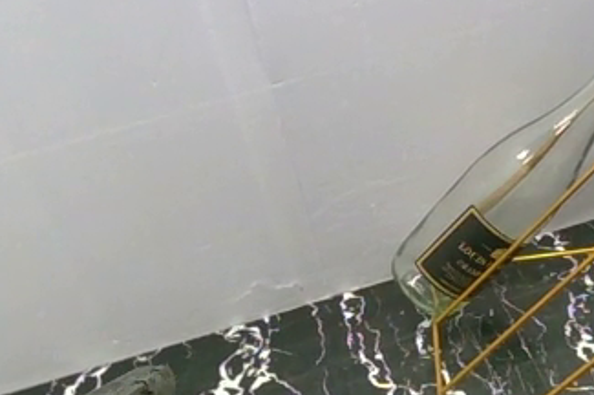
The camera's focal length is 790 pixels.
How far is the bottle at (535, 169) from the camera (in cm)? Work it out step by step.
True size ≈ 6.6 cm
Opposite edges: (504, 138), (560, 193)
Apparent size = sqrt((560 - 504)^2 + (193 - 138)^2) = 78 px
Distance = focal length * true size / apparent size = 790 * 6.6 / 78 = 66.8 cm
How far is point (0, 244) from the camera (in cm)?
68.6
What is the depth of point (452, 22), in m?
0.674
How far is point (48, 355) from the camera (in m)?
0.765
